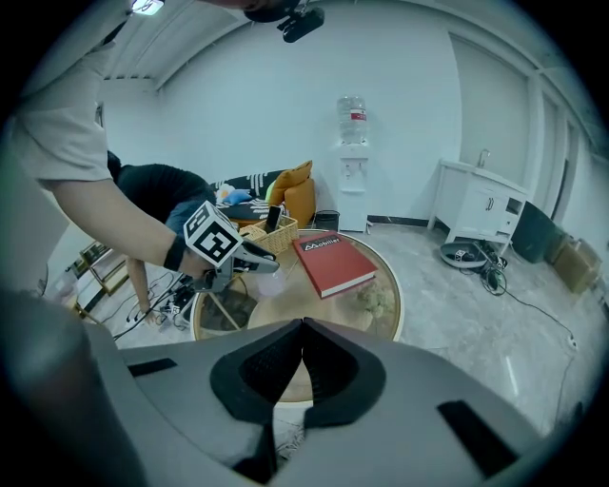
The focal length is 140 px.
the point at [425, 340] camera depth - 529 millimetres
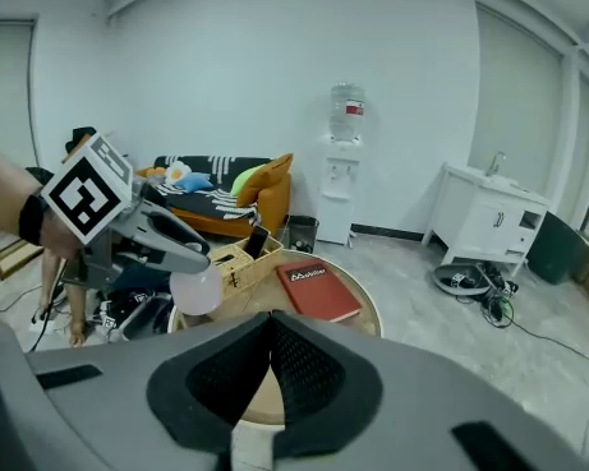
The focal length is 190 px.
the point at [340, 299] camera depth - 564 millimetres
